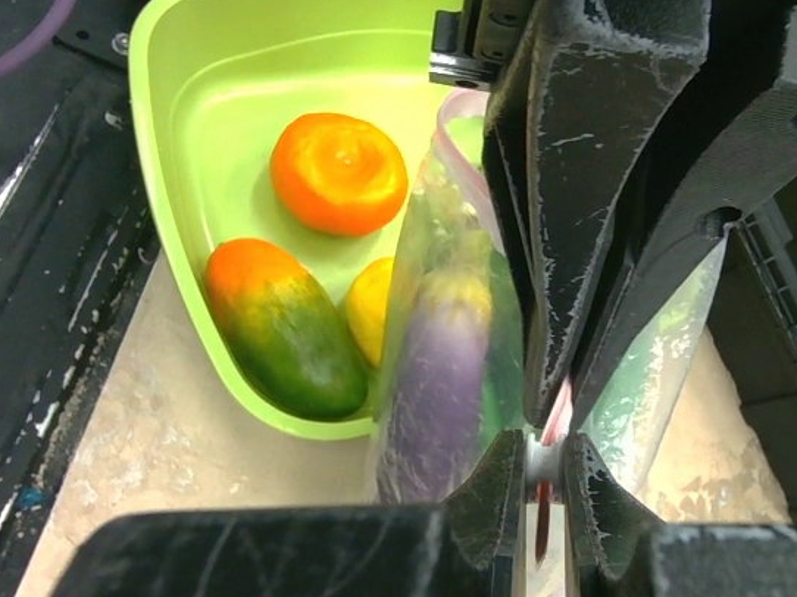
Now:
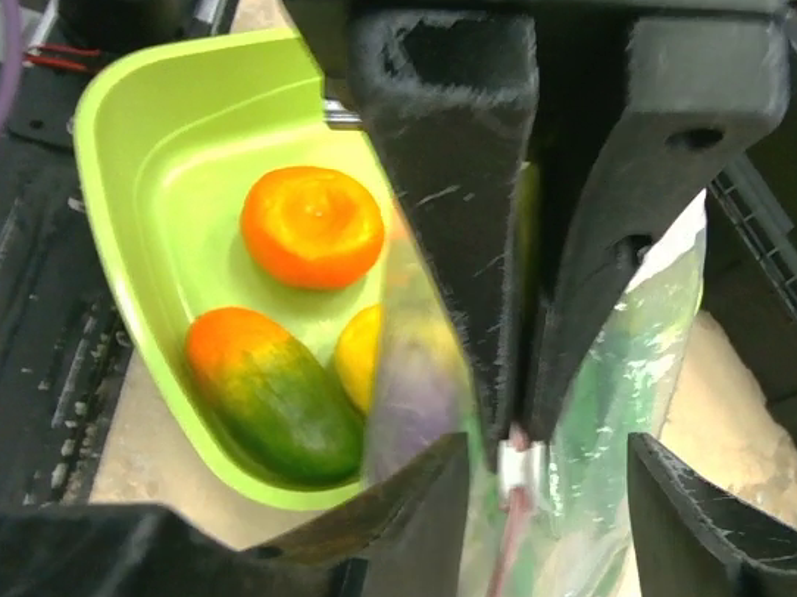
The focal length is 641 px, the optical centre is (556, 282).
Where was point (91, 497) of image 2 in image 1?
[98, 403]
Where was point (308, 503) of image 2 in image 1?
[311, 432]
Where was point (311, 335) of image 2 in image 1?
[325, 277]
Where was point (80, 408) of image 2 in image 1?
[95, 316]
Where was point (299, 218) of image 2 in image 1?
[329, 162]
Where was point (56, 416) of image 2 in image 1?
[73, 321]
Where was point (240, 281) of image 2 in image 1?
[261, 216]
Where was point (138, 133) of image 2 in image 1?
[183, 58]
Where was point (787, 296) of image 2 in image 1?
[777, 303]
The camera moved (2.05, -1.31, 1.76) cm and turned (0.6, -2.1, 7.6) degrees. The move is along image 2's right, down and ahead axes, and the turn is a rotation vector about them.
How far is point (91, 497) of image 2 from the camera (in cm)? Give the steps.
In image 1: (98, 403)
Lens distortion: small
Corrected for the turn = (98, 403) rotated by (-0.6, 2.1, -7.6) degrees = (151, 464)
Shift in x = 151 − 91 = 60 px
Pixels from centre = 151 − 556 = -405 px
Depth = (focal length × move right − pixels from centre × move ahead) / shift = (641 × 2.05 − (-405) × 1.76) / 60 = (1314.05 − (-712.8)) / 60 = 2026.85 / 60 = 33.8 cm
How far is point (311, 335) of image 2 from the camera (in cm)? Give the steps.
In image 1: (325, 277)
Lens distortion: small
Corrected for the turn = (325, 277) rotated by (-0.6, 2.1, -7.6) degrees = (353, 312)
Shift in x = 353 − 311 = 42 px
Pixels from centre = 353 − 556 = -203 px
Depth = (focal length × move right − pixels from centre × move ahead) / shift = (641 × 2.05 − (-203) × 1.76) / 42 = (1314.05 − (-357.28)) / 42 = 1671.33 / 42 = 39.8 cm
